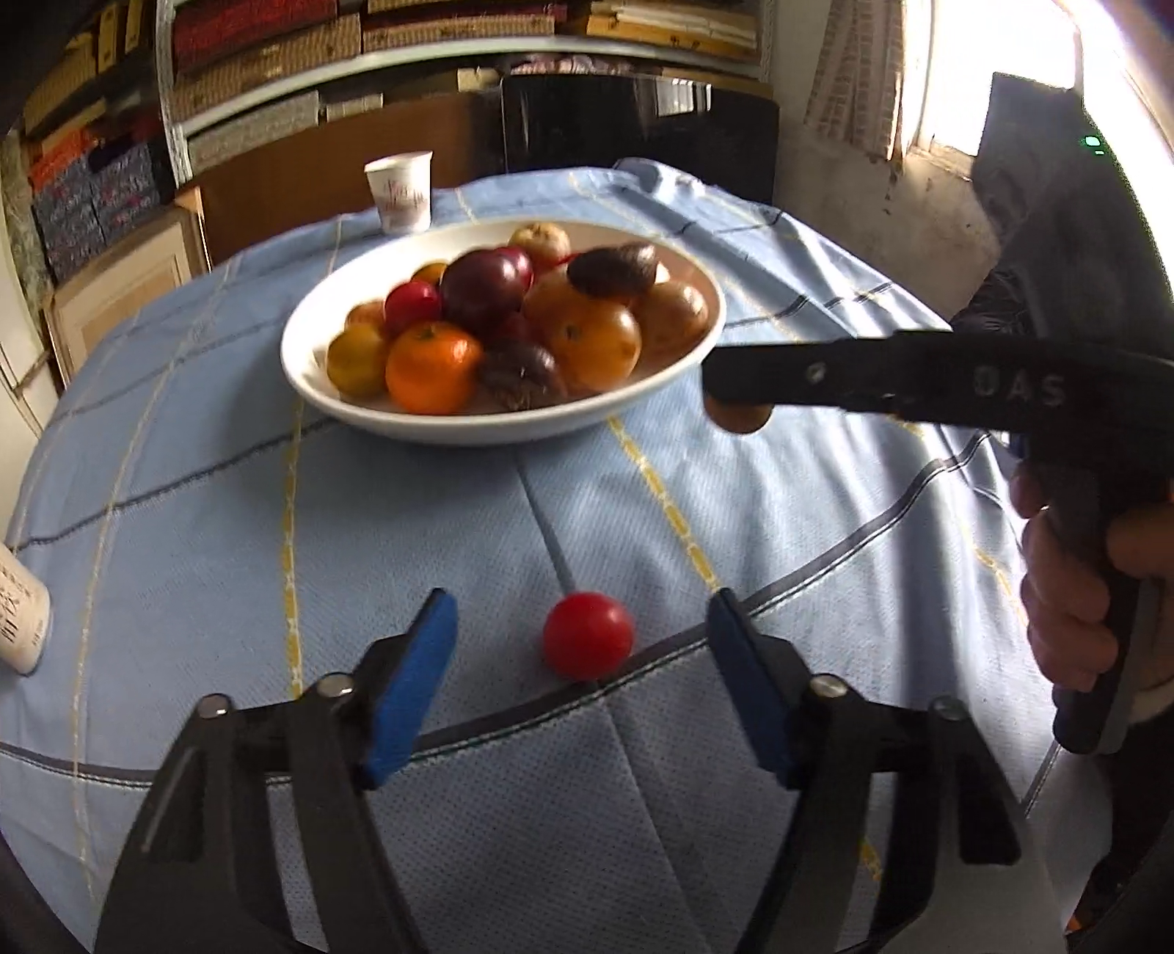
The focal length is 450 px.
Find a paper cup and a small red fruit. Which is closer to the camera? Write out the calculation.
Paper cup: at (401, 180), depth ≈ 35.0 cm
Small red fruit: at (588, 630), depth ≈ 12.5 cm
Comparison: 12.5 < 35.0
Answer: small red fruit
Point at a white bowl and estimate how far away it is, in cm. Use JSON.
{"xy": [365, 279], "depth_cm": 26.6}
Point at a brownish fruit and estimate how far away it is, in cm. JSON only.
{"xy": [674, 312], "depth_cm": 19.7}
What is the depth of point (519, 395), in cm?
17.1
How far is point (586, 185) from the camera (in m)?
0.509
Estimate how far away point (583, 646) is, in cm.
12.4
